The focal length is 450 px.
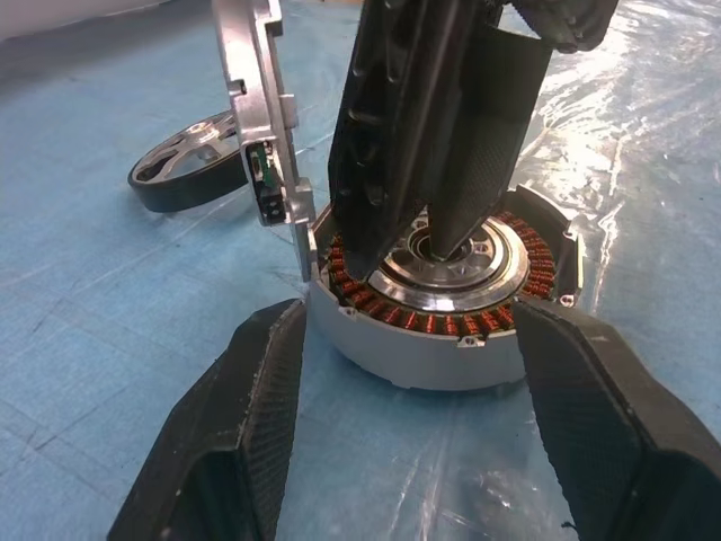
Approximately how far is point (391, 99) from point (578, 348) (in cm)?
5.7

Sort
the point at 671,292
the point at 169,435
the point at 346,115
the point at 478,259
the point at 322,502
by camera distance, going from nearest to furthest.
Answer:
the point at 169,435 < the point at 346,115 < the point at 322,502 < the point at 478,259 < the point at 671,292

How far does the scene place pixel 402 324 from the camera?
0.412ft

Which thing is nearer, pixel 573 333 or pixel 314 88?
pixel 573 333

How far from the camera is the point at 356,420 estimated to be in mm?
137

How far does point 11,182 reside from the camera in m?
0.255

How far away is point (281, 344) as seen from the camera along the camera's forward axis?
0.082m

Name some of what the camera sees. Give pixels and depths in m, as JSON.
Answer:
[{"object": "housing", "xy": [439, 338], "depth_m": 0.122}, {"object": "rotor", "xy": [185, 168], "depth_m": 0.213}, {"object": "lid", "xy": [257, 113], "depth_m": 0.106}]

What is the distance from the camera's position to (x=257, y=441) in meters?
0.066

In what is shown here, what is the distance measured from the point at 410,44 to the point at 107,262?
0.173 metres

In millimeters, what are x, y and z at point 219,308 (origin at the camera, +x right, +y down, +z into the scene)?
(-56, 14, 175)

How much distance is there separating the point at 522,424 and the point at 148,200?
0.184m

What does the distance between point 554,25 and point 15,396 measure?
0.190m

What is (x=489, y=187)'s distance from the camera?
11.3 cm

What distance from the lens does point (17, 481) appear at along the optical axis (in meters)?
0.126

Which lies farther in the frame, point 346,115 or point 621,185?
point 621,185

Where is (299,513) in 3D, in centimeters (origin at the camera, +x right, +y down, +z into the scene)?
(-1.7, 6.5, 11.8)

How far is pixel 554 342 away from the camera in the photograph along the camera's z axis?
83mm
